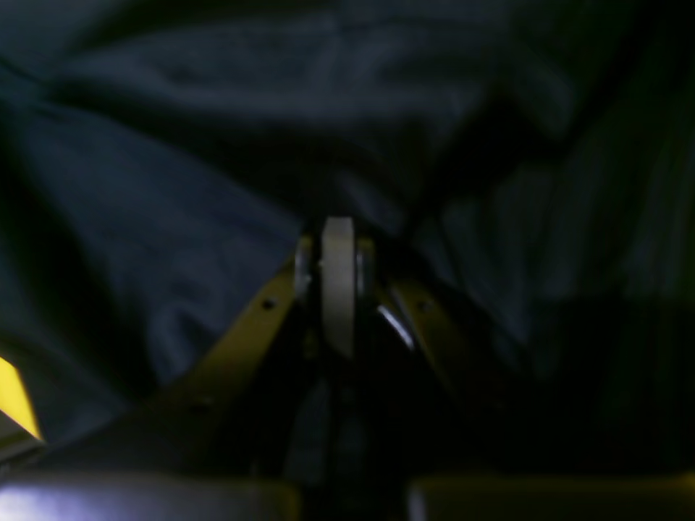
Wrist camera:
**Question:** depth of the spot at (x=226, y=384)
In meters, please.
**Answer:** 0.061

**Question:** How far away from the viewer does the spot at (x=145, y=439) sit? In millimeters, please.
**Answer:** 51

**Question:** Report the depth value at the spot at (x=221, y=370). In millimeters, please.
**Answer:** 64

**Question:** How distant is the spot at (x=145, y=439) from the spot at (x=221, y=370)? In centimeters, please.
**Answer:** 1.6

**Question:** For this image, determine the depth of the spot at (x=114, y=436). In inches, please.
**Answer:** 2.0

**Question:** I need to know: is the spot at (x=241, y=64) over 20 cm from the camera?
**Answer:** no

